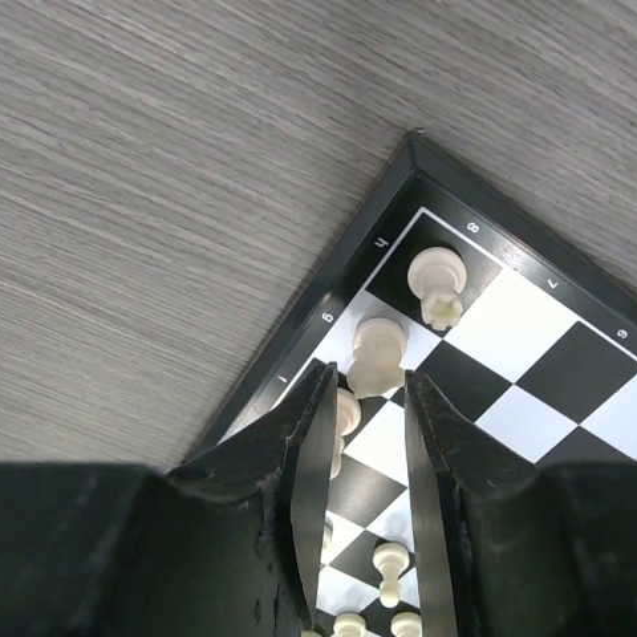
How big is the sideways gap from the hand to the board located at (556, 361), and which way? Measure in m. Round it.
right: 0.06 metres
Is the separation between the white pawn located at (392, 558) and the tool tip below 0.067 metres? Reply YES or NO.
NO
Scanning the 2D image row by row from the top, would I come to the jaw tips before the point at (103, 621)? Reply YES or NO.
YES
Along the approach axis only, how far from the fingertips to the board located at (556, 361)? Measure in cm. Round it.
2 centimetres
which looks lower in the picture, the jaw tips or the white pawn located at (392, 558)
the white pawn located at (392, 558)
